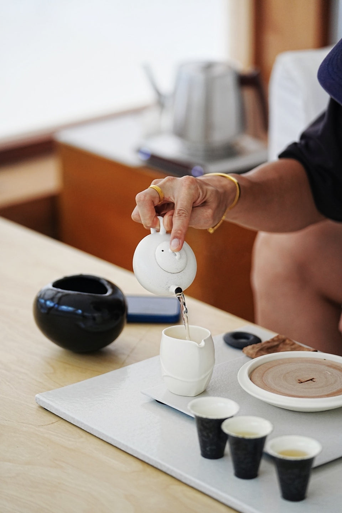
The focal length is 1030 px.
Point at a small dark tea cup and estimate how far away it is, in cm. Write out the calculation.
Location: (294, 464)
Opposite edges: (293, 435), (294, 501)
Span in pixels = √((294 - 293)² + (501 - 435)²) = 66 px
Physical span ≈ 7.0 cm
Depth = focal length × physical span / span in pixels = 1030 × 7.0 / 66 = 109.2 cm
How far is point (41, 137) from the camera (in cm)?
295.1
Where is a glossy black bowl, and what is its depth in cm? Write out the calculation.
Location: (81, 312)
Opposite edges: (33, 309), (125, 314)
Span in pixels = √((125 - 33)² + (314 - 309)²) = 92 px
Physical span ≈ 12.8 cm
Depth = focal length × physical span / span in pixels = 1030 × 12.8 / 92 = 143.3 cm
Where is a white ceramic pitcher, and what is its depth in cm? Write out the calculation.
Location: (187, 359)
Opposite edges: (183, 325), (188, 395)
Span in pixels = √((188 - 183)² + (395 - 325)²) = 70 px
Physical span ≈ 8.7 cm
Depth = focal length × physical span / span in pixels = 1030 × 8.7 / 70 = 128.0 cm
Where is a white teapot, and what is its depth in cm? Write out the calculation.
Location: (162, 263)
Opposite edges: (141, 240), (185, 288)
Span in pixels = √((185 - 141)² + (288 - 240)²) = 65 px
Physical span ≈ 8.3 cm
Depth = focal length × physical span / span in pixels = 1030 × 8.3 / 65 = 131.5 cm
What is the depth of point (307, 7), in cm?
291.2
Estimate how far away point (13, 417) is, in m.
1.291
